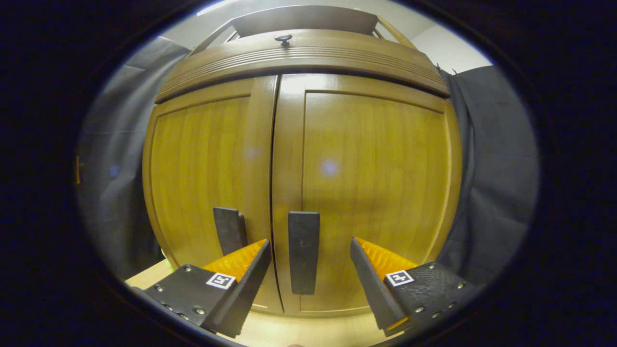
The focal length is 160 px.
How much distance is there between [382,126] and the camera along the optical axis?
16.6cm

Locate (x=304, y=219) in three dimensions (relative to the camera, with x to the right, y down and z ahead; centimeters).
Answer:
(-0.5, 4.8, 14.9)

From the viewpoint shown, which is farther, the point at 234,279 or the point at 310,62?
the point at 310,62

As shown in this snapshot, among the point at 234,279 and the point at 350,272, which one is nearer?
the point at 234,279

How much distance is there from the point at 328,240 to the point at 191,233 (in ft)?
0.746

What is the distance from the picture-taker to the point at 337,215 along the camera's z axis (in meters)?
0.177

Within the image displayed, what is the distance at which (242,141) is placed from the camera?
0.177m

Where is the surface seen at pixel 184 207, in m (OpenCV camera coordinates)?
(-0.202, 0.056, 0.184)

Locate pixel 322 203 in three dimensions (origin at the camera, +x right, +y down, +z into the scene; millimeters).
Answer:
(15, 35, 177)

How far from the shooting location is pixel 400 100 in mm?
160

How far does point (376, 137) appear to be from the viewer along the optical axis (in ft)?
0.549

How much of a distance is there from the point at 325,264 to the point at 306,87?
10.68 inches

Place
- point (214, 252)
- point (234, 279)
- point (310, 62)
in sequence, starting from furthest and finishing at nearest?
point (214, 252)
point (310, 62)
point (234, 279)

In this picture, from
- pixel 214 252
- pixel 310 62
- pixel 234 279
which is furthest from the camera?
pixel 214 252

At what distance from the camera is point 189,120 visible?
16.8 centimetres

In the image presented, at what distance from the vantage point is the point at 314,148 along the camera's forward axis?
172 mm

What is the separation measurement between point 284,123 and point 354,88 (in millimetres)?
106

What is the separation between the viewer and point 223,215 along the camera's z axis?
0.147 meters

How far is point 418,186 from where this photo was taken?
0.170 metres

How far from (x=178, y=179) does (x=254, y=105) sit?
17.5 centimetres

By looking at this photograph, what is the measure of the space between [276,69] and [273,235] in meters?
0.259

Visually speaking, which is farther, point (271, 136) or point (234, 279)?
point (271, 136)

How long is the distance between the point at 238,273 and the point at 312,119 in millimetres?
185
